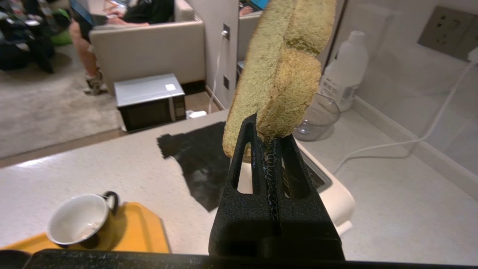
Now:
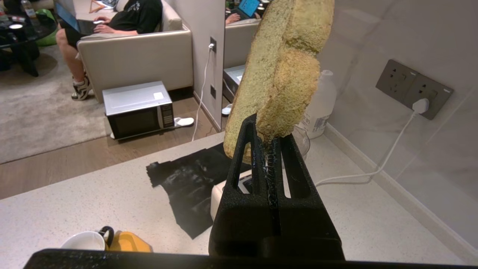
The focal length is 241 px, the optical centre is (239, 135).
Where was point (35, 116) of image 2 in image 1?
[48, 110]
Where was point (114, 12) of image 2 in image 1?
[127, 9]
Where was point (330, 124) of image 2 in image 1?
[358, 97]
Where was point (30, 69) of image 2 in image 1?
[46, 67]
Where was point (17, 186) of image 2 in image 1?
hidden
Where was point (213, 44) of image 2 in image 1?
[226, 31]
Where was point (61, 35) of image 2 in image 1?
[75, 28]
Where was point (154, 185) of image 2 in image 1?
[165, 156]
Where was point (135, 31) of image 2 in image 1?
[147, 23]
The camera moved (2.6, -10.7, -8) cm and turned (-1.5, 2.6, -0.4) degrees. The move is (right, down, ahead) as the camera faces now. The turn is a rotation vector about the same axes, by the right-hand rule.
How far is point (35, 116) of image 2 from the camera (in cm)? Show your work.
Same point in image 1: (48, 110)
Lens distortion: small
With the camera's turn undone = (48, 110) rotated by (1.5, -2.6, 0.4) degrees = (29, 101)
Parallax in y = 101 - 116 = -15 px
Pixels from centre = 101 - 135 = -34 px
Depth = (focal length * move down - pixels from centre * move ahead) / parallax = (241 * (-10.7) - (-34) * (-8)) / (-15) = (-2578.7 - 272) / (-15) = -2850.7 / (-15) = 190.0 cm
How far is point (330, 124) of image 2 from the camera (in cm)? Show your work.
Same point in image 1: (358, 97)
Lens distortion: small
With the camera's turn undone = (358, 97) rotated by (1.5, -2.6, 0.4) degrees = (345, 92)
Parallax in y = 92 - 124 = -32 px
Pixels from centre = 92 - 135 = -43 px
Depth = (focal length * move down - pixels from centre * move ahead) / parallax = (241 * (-10.7) - (-43) * (-8)) / (-32) = (-2578.7 - 344) / (-32) = -2922.7 / (-32) = 91.3 cm
